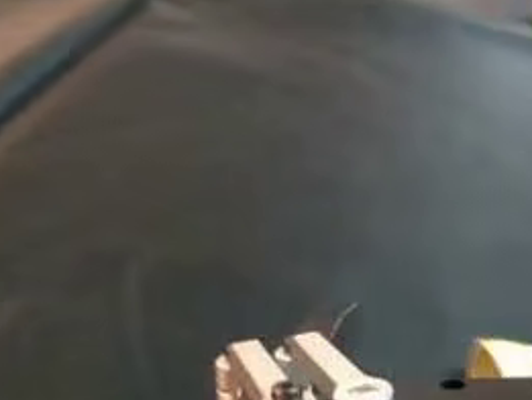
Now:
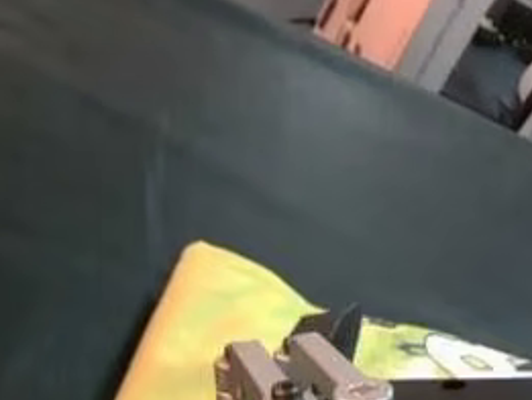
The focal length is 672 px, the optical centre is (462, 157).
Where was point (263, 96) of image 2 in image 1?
out of view
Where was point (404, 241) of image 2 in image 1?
out of view
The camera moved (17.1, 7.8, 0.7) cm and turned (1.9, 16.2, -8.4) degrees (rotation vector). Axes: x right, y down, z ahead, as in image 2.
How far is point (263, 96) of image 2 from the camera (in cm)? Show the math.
In image 1: out of view, so can't triangulate
Depth ≈ 48.3 cm
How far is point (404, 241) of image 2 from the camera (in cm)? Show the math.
In image 1: out of view, so can't triangulate
Depth ≈ 44.5 cm
